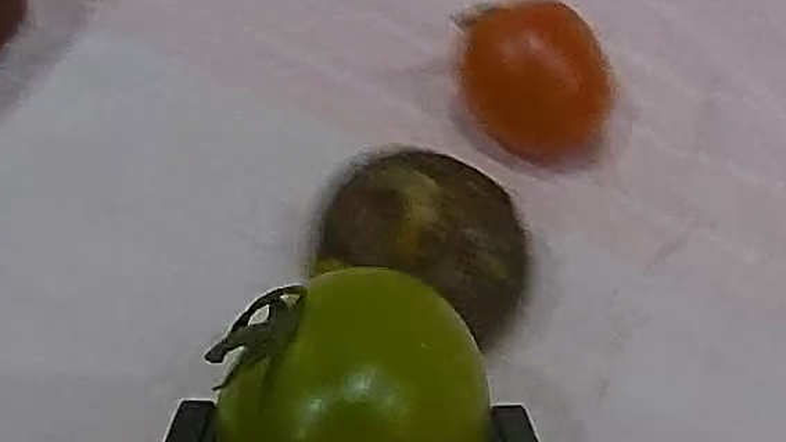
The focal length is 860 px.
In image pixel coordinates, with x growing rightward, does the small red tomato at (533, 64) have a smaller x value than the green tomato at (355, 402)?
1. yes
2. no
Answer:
2. no
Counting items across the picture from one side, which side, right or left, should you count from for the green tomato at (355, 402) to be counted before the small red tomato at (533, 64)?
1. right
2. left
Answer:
2. left
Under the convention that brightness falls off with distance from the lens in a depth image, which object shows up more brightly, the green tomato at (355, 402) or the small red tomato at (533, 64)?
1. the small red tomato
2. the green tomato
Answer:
2. the green tomato
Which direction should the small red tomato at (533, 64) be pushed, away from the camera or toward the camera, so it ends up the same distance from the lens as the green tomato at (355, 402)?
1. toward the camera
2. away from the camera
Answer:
1. toward the camera
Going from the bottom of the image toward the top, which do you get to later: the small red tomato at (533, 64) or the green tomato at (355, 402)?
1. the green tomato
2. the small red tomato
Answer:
2. the small red tomato
